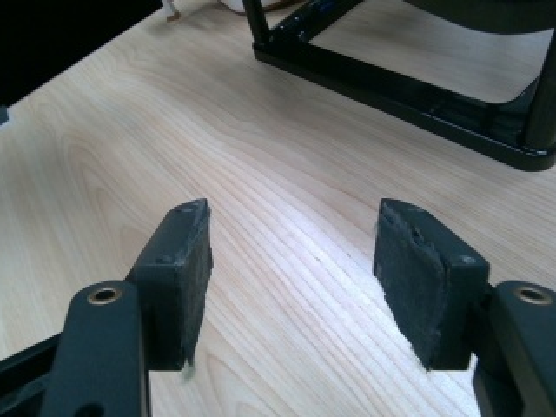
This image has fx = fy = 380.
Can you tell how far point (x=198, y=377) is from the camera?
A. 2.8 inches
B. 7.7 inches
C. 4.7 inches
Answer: B. 7.7 inches
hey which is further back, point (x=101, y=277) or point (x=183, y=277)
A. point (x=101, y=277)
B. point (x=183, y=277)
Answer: A. point (x=101, y=277)
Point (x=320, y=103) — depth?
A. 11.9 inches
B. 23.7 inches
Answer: A. 11.9 inches
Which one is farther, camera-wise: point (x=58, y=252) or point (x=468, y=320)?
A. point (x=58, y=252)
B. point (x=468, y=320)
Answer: A. point (x=58, y=252)
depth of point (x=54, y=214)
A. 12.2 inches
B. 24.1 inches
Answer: A. 12.2 inches
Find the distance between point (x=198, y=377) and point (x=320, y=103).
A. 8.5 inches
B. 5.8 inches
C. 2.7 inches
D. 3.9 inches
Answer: A. 8.5 inches
